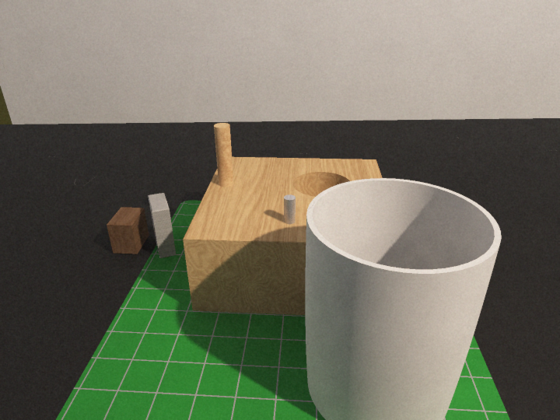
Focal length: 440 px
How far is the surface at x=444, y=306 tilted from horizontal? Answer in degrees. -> 90°
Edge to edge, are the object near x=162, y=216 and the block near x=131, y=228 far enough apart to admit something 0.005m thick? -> Yes
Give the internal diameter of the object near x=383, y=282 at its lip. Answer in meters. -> 0.092m
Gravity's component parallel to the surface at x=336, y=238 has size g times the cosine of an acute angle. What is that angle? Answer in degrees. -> 1°
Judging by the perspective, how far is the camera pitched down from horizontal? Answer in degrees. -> 29°
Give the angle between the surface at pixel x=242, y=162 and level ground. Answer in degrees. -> 0°
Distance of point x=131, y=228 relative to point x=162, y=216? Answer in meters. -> 0.036m
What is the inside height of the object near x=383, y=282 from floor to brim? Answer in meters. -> 0.123m
